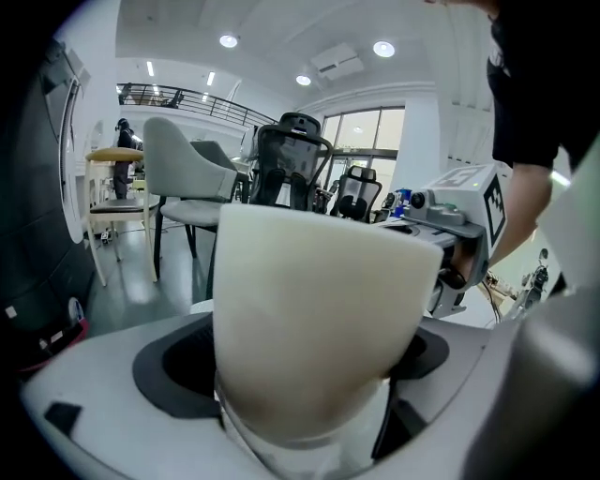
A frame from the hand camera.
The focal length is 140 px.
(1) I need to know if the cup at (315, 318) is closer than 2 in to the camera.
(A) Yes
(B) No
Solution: (B)
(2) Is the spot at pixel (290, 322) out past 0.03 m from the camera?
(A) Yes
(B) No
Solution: (A)
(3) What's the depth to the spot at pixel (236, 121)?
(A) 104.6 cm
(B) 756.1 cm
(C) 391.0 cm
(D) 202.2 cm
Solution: (C)
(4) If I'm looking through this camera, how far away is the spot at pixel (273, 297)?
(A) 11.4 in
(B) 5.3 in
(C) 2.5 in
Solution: (C)
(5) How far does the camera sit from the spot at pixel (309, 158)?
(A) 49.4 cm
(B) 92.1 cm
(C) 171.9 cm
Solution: (B)
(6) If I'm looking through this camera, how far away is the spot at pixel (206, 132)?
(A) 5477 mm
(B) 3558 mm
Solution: (B)
